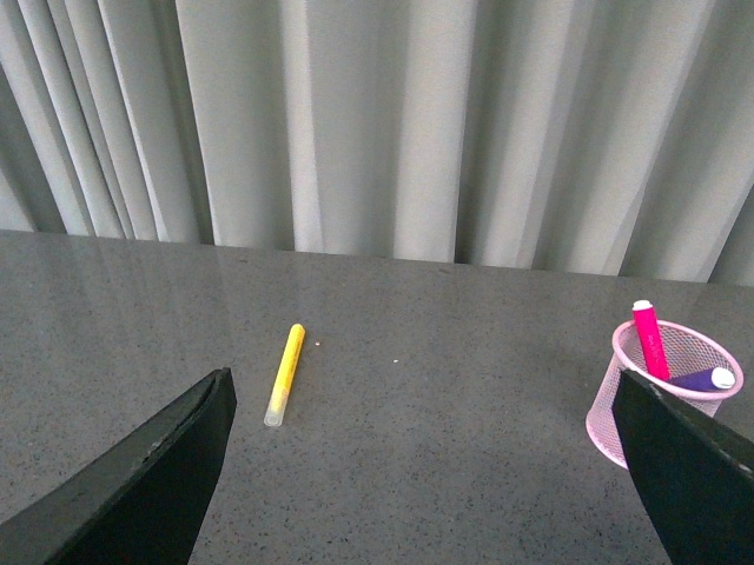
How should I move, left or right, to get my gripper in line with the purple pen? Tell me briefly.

The purple pen? right.

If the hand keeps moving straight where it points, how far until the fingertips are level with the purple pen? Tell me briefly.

Approx. 181 mm.

